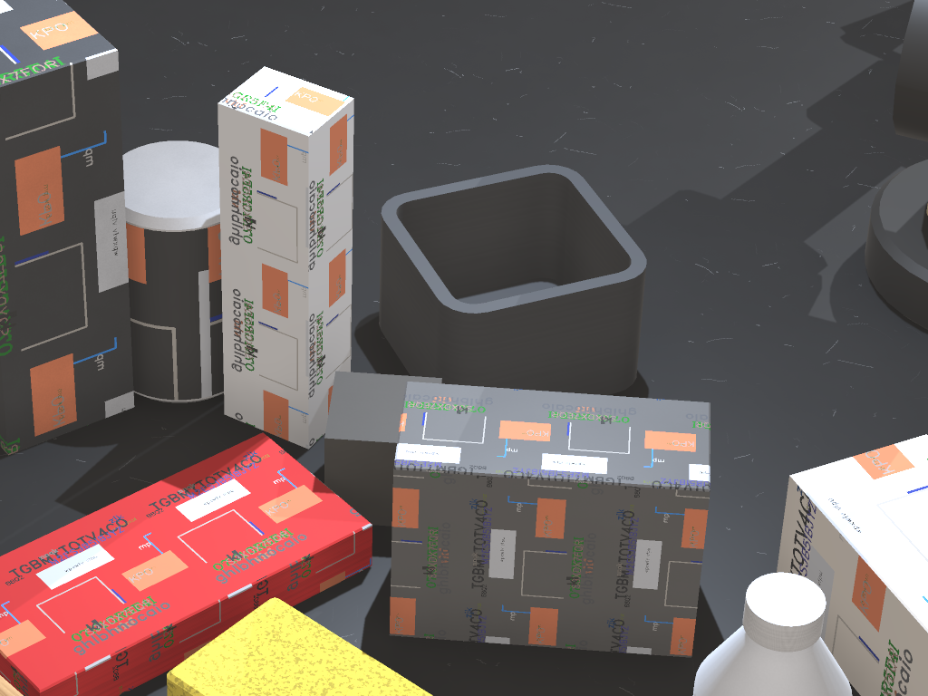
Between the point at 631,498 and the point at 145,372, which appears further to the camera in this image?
the point at 145,372

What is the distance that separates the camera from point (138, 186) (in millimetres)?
1362

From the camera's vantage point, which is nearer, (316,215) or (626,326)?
(316,215)

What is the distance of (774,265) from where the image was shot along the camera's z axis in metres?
1.517

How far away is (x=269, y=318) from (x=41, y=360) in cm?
10.9

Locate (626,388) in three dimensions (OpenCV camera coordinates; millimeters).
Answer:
(81, 20, 1429)

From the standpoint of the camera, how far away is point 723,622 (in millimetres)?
1296

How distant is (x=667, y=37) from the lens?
1698mm

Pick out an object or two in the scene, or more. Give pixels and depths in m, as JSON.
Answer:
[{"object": "box", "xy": [549, 518], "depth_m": 1.232}]

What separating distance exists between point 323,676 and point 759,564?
0.228 metres

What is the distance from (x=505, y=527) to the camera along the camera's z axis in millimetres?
1237

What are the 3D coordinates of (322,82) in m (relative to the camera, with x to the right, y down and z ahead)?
(-0.081, -0.152, 1.646)

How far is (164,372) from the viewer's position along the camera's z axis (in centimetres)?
139.2

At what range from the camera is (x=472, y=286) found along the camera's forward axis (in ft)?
4.862

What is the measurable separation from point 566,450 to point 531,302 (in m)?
0.150

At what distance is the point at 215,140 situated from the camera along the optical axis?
5.230 feet

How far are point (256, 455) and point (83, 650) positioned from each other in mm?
149

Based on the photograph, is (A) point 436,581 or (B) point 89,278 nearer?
(A) point 436,581
